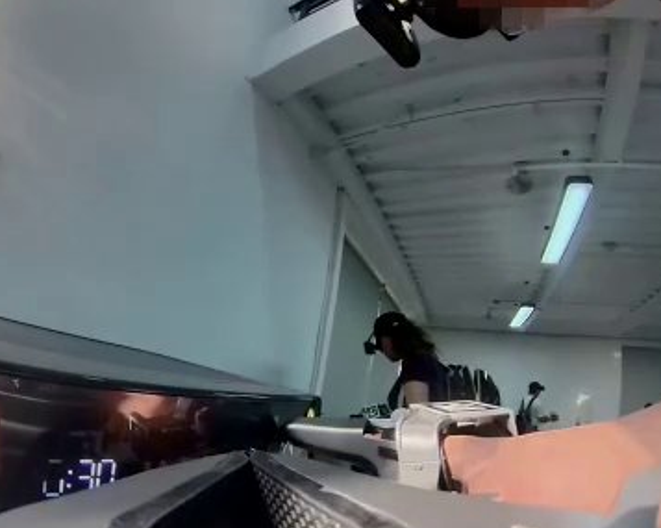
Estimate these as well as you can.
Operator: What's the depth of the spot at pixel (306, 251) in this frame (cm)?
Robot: Approximately 190cm.
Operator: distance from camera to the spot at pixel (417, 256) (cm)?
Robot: Approximately 392cm.
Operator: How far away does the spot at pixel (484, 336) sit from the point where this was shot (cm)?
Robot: Approximately 549cm.
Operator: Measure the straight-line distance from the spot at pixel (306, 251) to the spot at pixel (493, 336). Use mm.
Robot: Approximately 5167mm.
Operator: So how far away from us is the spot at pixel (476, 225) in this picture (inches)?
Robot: Approximately 121in.
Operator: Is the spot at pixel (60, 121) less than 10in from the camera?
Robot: No.
